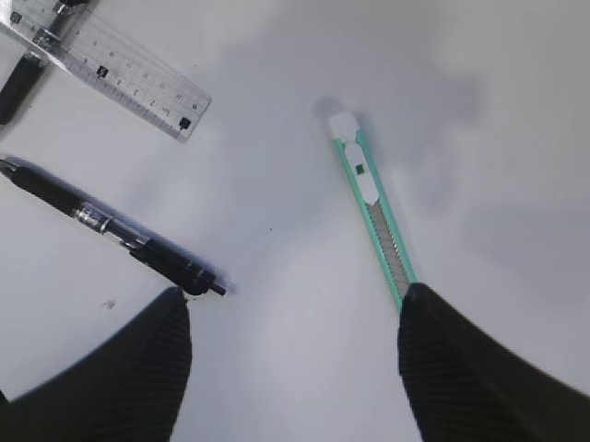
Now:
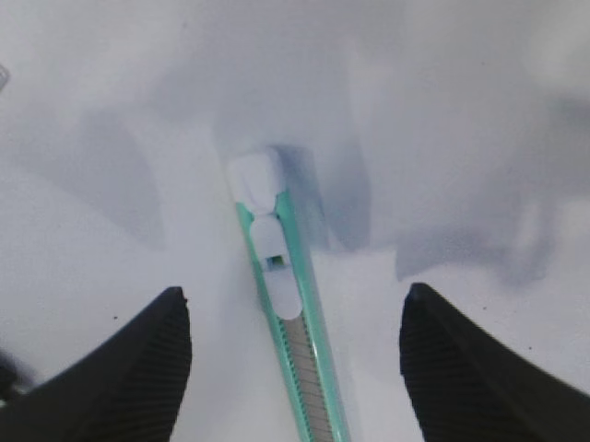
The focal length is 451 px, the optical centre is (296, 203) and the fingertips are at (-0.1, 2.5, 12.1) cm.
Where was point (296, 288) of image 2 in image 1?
[374, 184]
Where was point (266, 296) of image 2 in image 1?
[357, 191]
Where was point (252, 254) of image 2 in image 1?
[347, 165]
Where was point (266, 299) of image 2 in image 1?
[357, 192]
